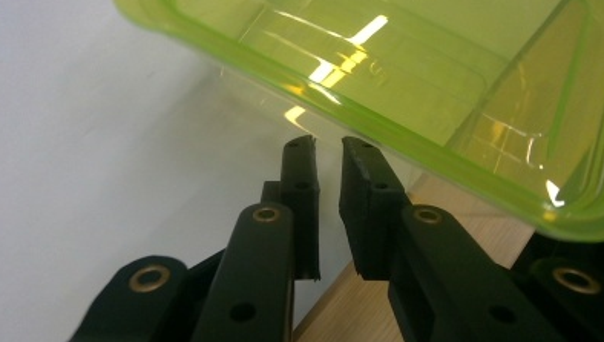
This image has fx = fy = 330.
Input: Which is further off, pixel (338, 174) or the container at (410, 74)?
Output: Looks like the container at (410, 74).
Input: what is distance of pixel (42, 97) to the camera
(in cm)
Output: 13.1 cm, roughly.
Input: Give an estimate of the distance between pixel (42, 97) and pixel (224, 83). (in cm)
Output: It comes to 7.2 cm.
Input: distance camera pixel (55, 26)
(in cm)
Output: Approximately 14.2 cm.
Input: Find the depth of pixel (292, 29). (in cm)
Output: 15.9 cm, roughly.
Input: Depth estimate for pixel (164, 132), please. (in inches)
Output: About 5.1 in from the camera.
